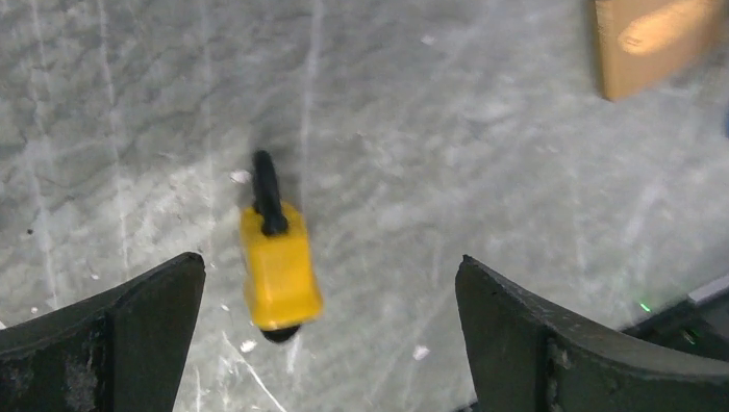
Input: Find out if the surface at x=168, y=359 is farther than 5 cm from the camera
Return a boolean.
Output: True
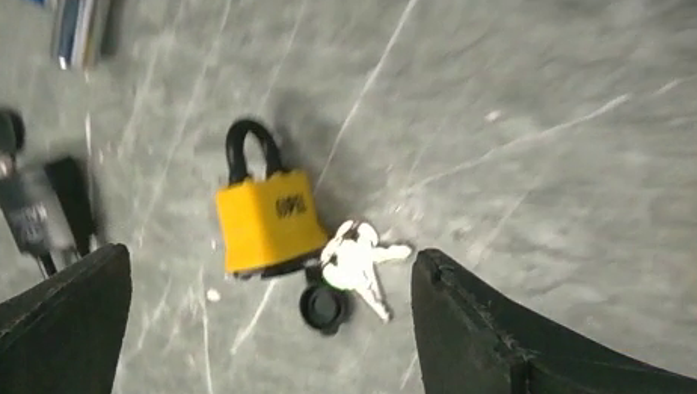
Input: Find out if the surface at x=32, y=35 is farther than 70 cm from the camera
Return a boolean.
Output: False
